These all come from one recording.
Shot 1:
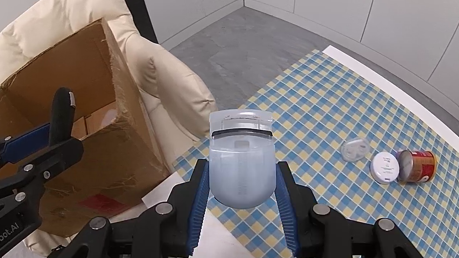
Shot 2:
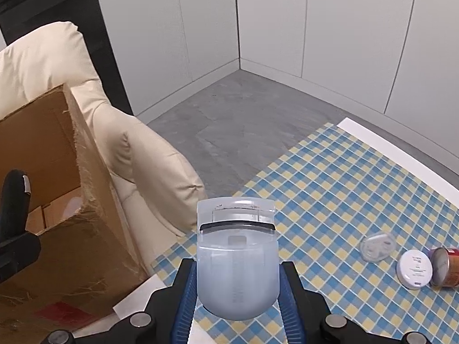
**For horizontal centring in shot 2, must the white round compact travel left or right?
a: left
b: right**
a

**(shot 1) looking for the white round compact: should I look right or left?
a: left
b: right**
b

